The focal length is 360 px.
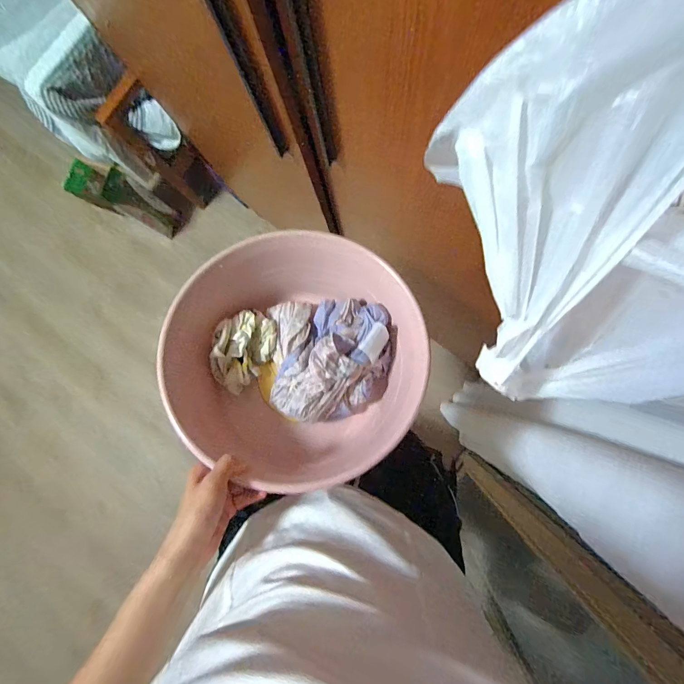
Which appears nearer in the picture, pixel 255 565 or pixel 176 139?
pixel 255 565

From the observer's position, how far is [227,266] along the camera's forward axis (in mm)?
519

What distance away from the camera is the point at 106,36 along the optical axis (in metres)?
0.890

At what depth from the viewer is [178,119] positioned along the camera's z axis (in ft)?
3.905

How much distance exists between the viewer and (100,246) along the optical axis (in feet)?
5.403

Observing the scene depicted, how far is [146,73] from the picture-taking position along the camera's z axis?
1013mm

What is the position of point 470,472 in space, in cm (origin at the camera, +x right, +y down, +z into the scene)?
(43.3, 44.1, 121.7)

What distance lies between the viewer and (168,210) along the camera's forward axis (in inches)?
57.63

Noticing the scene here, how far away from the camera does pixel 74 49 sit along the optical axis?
87.3 cm

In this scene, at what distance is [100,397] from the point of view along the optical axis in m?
1.922

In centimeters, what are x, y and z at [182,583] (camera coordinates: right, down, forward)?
(-15.8, 23.9, 35.7)

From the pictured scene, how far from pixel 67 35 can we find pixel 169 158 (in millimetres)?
399

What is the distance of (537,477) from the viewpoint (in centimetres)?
69.2

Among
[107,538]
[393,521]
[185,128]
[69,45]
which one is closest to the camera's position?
[393,521]

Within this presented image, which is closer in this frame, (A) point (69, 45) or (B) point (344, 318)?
(B) point (344, 318)

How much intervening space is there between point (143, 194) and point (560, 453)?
5.030 feet

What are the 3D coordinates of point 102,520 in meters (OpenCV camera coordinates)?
(-1.350, 1.008, 2.035)

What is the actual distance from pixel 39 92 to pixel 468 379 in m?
1.514

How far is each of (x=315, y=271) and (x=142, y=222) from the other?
47.94 inches

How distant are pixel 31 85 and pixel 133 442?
5.789 feet

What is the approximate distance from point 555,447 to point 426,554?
1.244 ft

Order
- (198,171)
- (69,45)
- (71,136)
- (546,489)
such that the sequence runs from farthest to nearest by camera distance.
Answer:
(198,171)
(71,136)
(69,45)
(546,489)

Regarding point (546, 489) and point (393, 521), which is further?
point (546, 489)
